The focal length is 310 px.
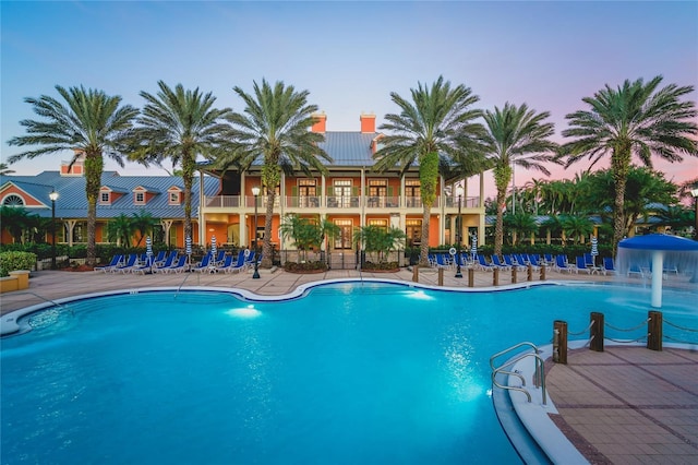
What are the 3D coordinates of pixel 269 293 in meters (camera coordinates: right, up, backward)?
(-3.32, -2.54, -12.91)

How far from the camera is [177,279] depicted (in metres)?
16.2

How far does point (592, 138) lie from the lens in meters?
19.7

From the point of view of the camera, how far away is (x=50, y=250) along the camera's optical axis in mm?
21547

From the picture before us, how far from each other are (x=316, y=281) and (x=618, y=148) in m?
20.3

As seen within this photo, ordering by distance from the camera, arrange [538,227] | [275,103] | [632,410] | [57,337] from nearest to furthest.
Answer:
[632,410], [57,337], [275,103], [538,227]

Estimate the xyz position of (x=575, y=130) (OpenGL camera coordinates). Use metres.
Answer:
(14.58, 6.57, -19.78)

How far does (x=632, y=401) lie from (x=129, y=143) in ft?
84.9

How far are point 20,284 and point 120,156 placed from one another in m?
10.8

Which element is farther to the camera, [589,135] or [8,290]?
[589,135]

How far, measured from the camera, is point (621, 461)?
3.44m

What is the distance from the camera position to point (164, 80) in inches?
778

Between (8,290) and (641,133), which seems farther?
(641,133)

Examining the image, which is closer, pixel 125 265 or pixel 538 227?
pixel 125 265

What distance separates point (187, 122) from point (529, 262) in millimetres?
23767

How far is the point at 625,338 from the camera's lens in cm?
852

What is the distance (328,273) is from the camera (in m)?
18.5

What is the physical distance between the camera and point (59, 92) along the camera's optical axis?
18906 mm

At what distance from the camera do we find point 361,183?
26516 mm

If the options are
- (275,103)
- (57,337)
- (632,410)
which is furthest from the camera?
(275,103)

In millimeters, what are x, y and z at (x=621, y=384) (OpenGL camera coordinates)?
(4646, -2597, -5242)

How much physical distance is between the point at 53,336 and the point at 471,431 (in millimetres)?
10965

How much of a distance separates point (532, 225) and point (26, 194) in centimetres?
4521
